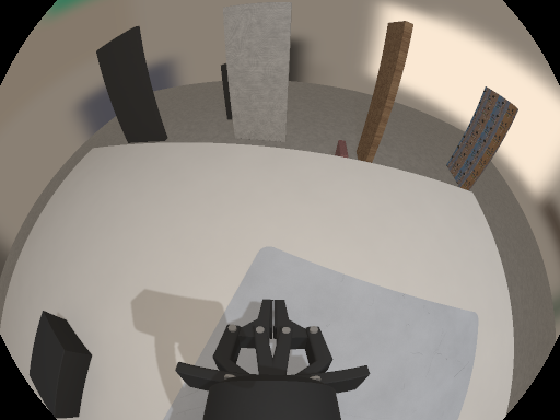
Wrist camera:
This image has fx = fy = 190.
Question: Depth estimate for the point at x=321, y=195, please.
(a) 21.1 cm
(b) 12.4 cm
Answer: a

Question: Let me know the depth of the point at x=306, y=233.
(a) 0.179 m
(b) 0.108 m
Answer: a

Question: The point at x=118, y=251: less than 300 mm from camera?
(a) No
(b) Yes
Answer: b

